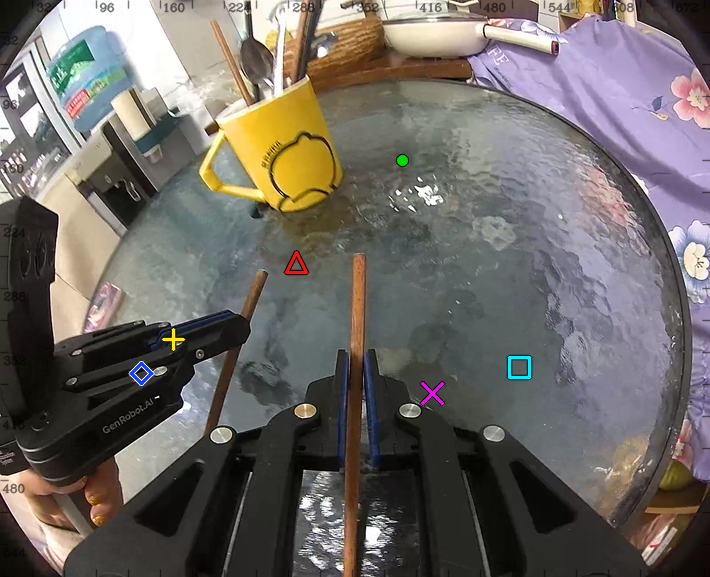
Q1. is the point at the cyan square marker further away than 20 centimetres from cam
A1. Nope.

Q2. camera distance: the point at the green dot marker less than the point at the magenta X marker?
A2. Nope.

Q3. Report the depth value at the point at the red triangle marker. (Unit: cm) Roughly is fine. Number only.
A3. 20

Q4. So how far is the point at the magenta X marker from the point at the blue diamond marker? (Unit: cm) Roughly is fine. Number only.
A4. 14

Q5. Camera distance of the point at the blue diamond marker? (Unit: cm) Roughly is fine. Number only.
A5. 8

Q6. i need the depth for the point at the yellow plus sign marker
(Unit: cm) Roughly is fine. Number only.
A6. 12

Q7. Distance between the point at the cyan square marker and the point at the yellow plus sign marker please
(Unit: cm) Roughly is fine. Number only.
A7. 18

